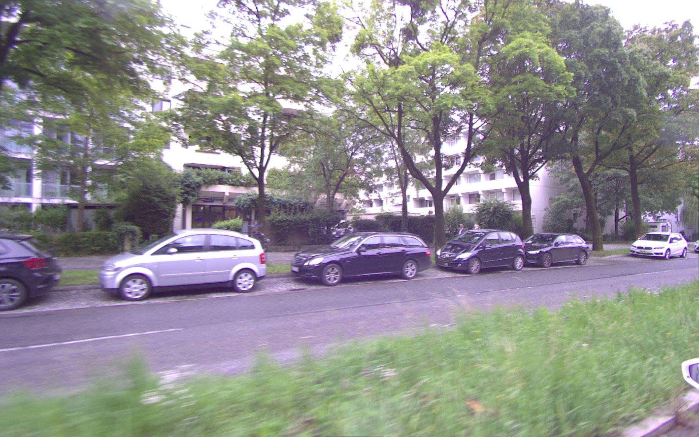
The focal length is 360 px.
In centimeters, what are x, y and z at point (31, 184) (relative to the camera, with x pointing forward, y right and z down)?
(2600, -2325, -259)

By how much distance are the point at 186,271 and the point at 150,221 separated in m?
12.3

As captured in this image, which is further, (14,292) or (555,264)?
(555,264)

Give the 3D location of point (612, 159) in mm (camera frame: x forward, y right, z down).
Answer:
(28639, 20812, -4707)

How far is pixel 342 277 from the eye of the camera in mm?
11189

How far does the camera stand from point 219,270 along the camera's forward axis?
8887 mm

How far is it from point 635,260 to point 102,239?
83.9ft

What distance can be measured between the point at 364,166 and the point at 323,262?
1358cm

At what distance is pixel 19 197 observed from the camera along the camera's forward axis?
25.7 meters

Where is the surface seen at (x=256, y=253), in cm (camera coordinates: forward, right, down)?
(938, -252, 81)

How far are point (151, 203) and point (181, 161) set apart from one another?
1202 cm

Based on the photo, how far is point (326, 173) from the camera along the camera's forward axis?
80.8 ft

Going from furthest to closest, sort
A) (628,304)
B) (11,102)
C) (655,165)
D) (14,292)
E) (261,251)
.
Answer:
(655,165) → (11,102) → (261,251) → (14,292) → (628,304)

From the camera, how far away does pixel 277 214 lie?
19.8 m

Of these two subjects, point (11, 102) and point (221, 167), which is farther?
point (221, 167)

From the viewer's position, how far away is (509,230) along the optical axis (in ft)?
103

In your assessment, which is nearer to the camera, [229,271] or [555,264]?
[229,271]

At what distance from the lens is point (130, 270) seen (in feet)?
26.0

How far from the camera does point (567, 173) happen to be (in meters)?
38.7

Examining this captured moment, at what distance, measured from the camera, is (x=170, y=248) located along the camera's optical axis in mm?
8186

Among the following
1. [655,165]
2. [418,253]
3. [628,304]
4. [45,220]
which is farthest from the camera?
[655,165]

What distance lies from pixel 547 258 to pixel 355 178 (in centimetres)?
1276

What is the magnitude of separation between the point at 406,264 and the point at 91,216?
54.0 ft
